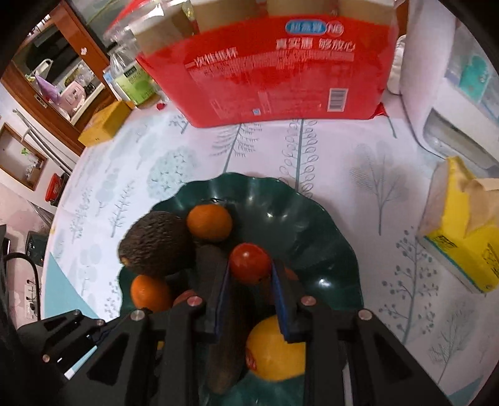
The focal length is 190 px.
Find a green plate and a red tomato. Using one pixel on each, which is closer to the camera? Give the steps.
Green plate: pixel (312, 225), depth ≈ 15.3 cm
Red tomato: pixel (249, 262), depth ≈ 11.5 cm
Depths: 11.5 < 15.3
Answer: red tomato
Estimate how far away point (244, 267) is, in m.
0.115
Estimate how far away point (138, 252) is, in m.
0.132
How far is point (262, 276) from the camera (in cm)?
11.7
